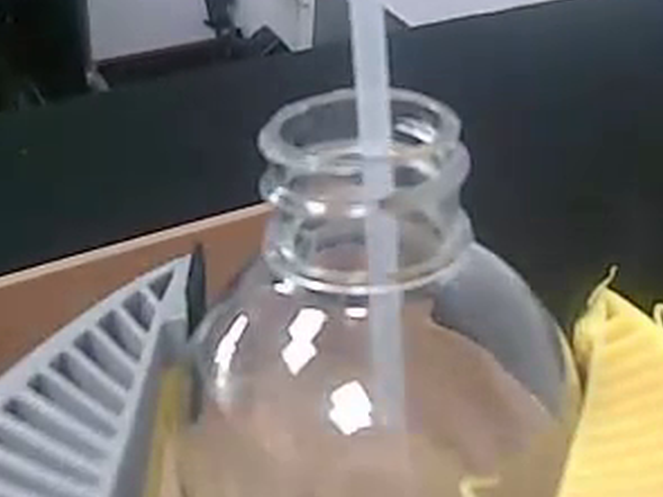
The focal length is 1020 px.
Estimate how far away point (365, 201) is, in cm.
10.6
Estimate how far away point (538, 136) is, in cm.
52.5
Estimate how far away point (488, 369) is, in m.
0.107
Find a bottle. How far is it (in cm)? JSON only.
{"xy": [362, 491], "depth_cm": 10.2}
